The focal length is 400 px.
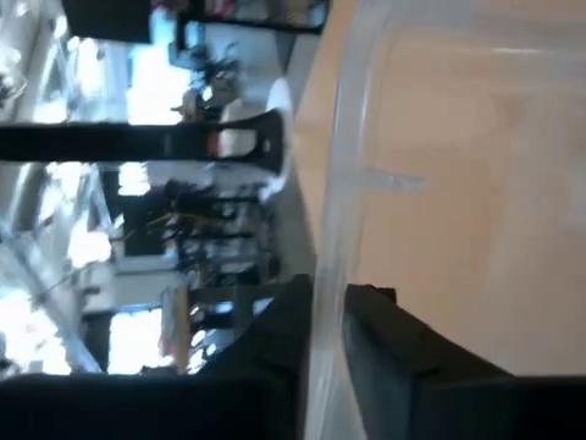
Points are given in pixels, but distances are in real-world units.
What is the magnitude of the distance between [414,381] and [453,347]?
0.012m

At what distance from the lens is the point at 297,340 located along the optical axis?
0.223ft

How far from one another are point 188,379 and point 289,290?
60 millimetres

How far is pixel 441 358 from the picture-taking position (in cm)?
6.2

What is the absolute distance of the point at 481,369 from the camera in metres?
0.059

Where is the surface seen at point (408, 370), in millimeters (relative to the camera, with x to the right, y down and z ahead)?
(18, 23, 61)

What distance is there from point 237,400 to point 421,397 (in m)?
0.034

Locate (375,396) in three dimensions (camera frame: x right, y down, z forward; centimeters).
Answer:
(1.7, 3.6, 8.0)

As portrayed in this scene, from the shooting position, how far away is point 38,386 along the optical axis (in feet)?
0.114

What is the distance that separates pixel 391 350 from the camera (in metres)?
0.067

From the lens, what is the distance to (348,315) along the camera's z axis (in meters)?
0.093

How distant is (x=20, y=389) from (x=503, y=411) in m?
0.046

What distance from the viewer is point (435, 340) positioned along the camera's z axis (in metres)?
0.068

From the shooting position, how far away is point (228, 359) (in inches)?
2.40

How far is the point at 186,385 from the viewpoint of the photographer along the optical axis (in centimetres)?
3.5

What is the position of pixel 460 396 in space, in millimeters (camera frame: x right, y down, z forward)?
(21, 22, 48)
